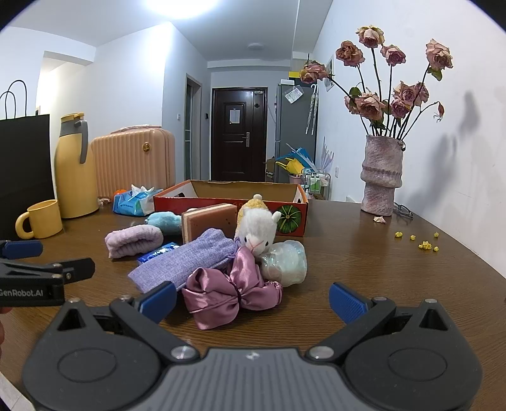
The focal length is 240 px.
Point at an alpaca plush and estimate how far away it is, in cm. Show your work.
Location: (257, 226)
Edges: (240, 243), (269, 211)
Size in the image = √((269 − 240)² + (243 − 211)²) = 43 px
True size ≈ 5.7 cm
Distance from the camera = focal length × true size ÷ size in the image = 240 × 5.7 ÷ 43 = 31.8 cm
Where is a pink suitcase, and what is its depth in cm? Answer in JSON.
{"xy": [138, 154], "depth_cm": 66.7}
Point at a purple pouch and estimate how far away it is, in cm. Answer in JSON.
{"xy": [211, 250], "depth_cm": 29.5}
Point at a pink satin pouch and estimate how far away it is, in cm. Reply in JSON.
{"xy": [213, 294], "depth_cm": 23.0}
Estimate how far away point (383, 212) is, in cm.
64.9
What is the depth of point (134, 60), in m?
2.319
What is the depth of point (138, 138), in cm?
64.8
